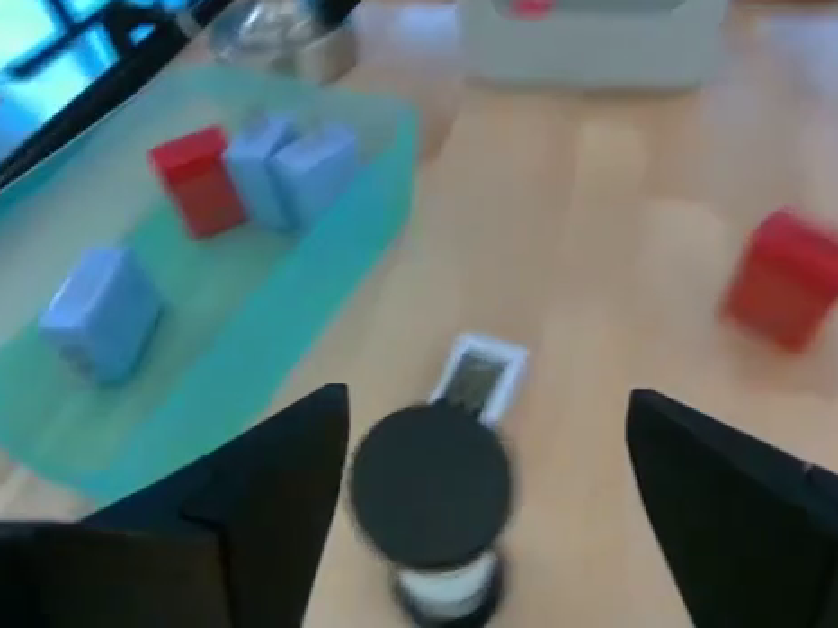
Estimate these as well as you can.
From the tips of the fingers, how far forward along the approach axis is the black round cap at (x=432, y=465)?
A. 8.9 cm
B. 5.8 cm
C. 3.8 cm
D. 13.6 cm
C.
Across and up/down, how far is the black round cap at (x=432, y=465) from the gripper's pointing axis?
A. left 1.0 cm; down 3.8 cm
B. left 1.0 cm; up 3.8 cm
A.
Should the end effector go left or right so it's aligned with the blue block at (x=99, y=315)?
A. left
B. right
A.
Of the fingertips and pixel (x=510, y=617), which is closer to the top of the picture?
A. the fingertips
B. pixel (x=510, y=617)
A.
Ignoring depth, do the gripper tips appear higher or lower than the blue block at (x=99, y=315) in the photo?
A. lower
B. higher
A.
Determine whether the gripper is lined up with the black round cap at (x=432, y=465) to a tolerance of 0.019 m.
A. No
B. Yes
A.
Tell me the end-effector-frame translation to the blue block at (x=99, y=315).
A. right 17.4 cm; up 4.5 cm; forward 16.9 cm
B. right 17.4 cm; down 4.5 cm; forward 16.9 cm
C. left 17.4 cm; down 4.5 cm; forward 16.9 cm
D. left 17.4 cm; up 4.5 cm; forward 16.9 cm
C.
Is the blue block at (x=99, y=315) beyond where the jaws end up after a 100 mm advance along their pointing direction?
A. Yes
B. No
A.
